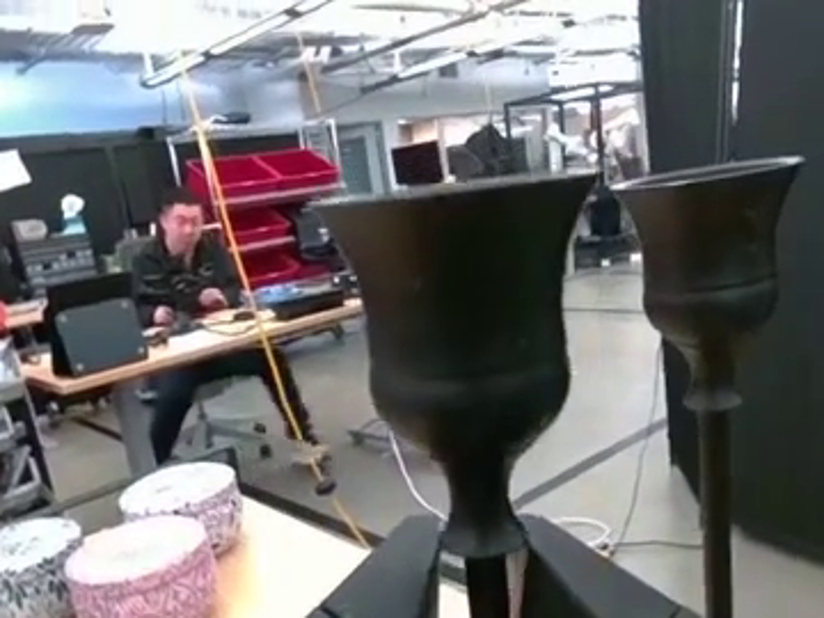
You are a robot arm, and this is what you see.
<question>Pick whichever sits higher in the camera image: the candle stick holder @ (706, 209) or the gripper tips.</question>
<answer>the candle stick holder @ (706, 209)</answer>
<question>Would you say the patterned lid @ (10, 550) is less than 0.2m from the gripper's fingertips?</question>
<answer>no</answer>
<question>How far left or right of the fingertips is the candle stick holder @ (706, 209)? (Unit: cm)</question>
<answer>4.2 to the right</answer>
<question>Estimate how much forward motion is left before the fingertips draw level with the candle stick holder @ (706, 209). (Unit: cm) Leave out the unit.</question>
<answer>3.4</answer>
